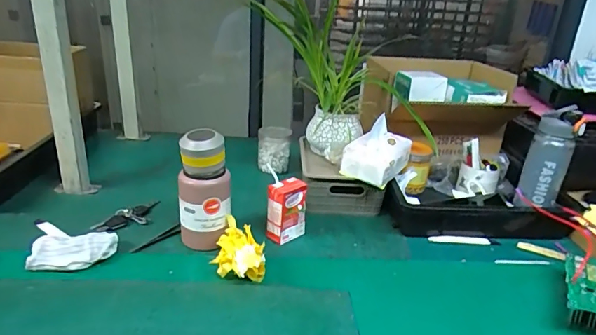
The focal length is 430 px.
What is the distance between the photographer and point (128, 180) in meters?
0.931

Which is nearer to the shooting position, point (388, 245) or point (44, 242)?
point (44, 242)

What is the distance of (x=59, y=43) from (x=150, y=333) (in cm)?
55.9

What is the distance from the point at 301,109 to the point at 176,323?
6.467ft

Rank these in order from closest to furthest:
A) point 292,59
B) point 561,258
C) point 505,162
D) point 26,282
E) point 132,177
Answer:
point 26,282
point 561,258
point 132,177
point 505,162
point 292,59

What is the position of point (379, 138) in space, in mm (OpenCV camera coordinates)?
(161, -57, 850)

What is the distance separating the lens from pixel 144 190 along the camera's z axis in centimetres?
88.2

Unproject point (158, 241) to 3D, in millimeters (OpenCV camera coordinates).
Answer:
(-245, 130, 762)

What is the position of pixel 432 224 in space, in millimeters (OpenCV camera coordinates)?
(259, 110, 830)

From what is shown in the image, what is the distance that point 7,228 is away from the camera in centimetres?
76.9

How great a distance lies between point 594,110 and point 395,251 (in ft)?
2.084

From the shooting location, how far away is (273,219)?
0.779m

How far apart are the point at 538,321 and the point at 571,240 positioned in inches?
11.47

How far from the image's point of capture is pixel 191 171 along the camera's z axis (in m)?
0.701

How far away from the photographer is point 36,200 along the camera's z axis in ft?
2.846

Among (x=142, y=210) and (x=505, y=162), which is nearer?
(x=142, y=210)

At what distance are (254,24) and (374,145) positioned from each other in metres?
0.484

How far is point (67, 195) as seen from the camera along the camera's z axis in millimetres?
892

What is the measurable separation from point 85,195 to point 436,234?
70.9cm

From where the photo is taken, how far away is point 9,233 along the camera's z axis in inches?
29.66

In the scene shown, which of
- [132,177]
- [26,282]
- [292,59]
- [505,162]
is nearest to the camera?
[26,282]

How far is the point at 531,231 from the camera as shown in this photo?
86.0cm

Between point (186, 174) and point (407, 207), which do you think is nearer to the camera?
point (186, 174)
